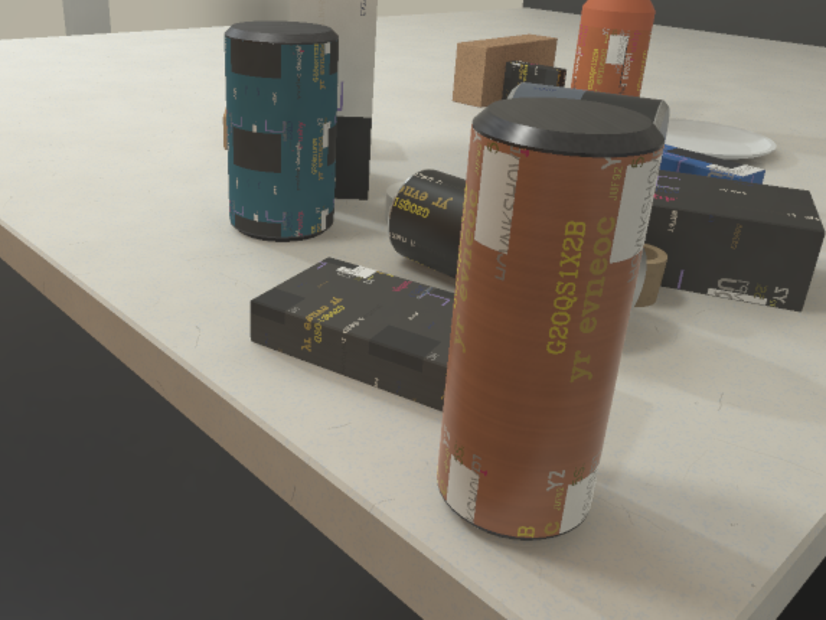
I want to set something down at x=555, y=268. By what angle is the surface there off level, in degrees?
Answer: 90
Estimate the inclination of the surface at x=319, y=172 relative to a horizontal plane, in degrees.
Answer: 90
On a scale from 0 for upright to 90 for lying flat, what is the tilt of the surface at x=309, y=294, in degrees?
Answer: 90
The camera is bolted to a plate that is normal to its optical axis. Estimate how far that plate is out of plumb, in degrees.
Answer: 27
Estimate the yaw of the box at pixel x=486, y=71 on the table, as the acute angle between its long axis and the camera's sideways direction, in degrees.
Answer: 49
